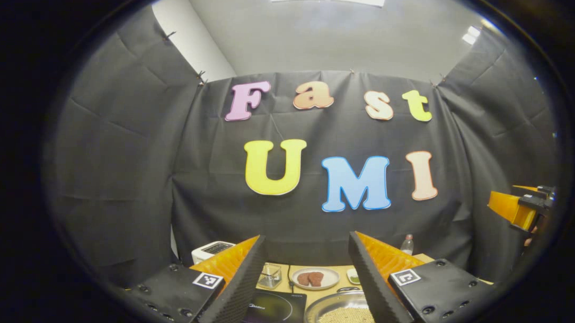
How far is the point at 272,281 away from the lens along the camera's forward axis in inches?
20.79

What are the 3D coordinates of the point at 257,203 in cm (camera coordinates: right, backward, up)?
(-16.3, -88.0, -25.3)

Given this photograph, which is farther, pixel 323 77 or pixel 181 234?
pixel 323 77

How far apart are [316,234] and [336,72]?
1247mm

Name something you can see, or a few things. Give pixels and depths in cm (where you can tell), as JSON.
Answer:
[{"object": "plate", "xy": [315, 277], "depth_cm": 59.3}, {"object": "induction cooktop", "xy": [274, 315]}, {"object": "pot", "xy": [344, 321]}]

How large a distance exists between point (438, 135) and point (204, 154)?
5.091 ft

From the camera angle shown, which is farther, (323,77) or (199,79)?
(199,79)

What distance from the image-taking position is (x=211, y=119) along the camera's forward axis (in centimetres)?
110.4

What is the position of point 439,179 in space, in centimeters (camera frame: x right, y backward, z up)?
(90.8, -70.8, -12.3)

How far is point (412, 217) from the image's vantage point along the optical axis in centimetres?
69.5

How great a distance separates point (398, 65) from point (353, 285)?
9.620 feet

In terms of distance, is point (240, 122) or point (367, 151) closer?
point (367, 151)

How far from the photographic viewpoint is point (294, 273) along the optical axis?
0.632 m

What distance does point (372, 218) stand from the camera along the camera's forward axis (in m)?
0.750

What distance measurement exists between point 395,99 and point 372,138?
0.428 meters

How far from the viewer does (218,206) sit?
905 mm

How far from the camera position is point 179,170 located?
0.978 m

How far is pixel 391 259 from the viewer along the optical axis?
79mm
